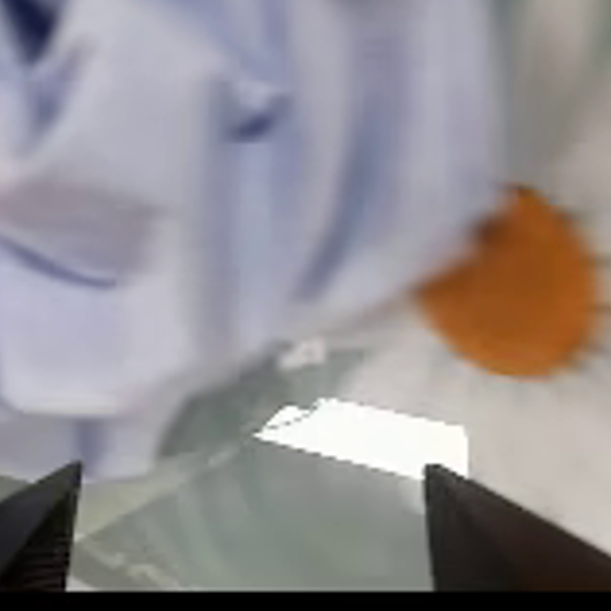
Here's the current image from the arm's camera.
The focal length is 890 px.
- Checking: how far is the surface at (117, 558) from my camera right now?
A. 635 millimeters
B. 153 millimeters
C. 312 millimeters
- C. 312 millimeters
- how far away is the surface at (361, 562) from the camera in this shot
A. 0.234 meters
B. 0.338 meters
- A. 0.234 meters
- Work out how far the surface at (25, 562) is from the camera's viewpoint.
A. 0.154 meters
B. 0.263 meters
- A. 0.154 meters
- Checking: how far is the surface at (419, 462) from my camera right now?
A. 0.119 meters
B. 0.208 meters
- B. 0.208 meters
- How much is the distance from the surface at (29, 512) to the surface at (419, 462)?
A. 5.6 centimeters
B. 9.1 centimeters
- B. 9.1 centimeters
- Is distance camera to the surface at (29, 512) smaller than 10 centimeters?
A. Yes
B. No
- B. No
